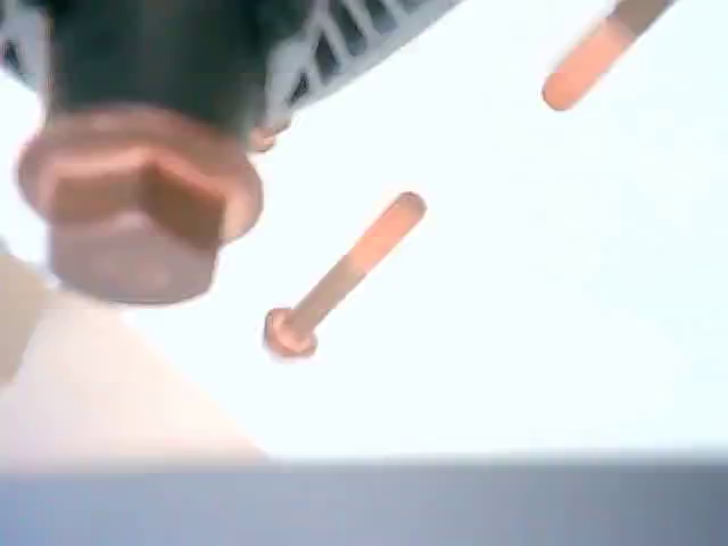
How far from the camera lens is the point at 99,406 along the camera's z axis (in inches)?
9.20

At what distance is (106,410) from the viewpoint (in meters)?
0.233

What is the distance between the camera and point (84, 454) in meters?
0.220

